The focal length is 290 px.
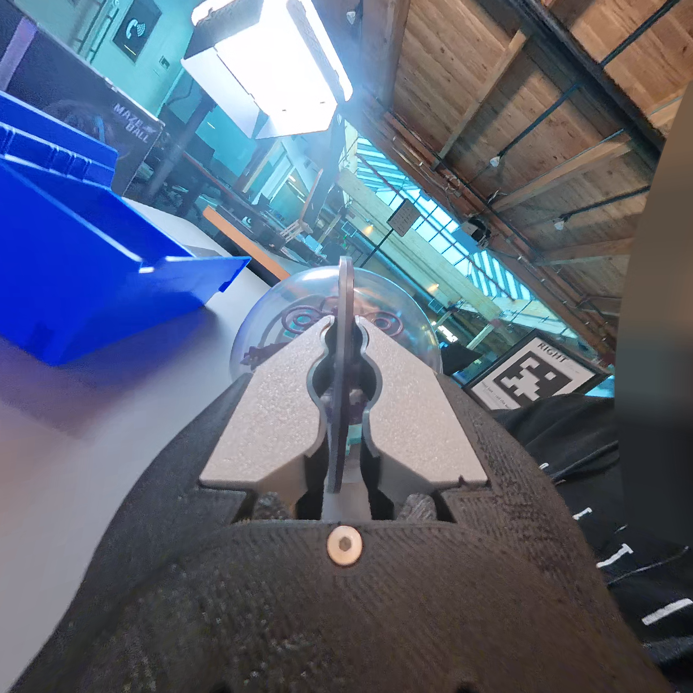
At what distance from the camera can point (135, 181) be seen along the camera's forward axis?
3.44 metres

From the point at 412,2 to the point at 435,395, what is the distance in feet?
15.44

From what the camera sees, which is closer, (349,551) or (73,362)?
(349,551)

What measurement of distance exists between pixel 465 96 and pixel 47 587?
16.258ft

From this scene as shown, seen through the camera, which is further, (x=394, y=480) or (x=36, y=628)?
(x=36, y=628)

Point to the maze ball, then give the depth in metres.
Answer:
[300, 300], 0.160 metres

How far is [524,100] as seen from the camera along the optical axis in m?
3.07

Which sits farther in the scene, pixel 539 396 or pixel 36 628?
pixel 539 396

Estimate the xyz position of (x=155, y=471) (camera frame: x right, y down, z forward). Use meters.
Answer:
(-0.043, 0.028, 0.065)

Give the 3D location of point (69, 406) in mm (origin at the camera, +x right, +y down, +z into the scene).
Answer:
(-178, 39, 187)

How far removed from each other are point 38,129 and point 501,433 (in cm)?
46.9

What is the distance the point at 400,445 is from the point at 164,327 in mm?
339

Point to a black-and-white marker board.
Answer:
[532,375]

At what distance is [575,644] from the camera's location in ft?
0.13

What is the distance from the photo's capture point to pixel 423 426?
0.08 metres

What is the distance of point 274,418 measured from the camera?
79mm

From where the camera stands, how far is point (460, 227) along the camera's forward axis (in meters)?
4.66

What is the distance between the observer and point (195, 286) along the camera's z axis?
0.32 meters

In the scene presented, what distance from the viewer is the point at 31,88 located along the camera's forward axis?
285mm

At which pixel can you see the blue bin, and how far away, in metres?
(86, 262), 0.174 metres
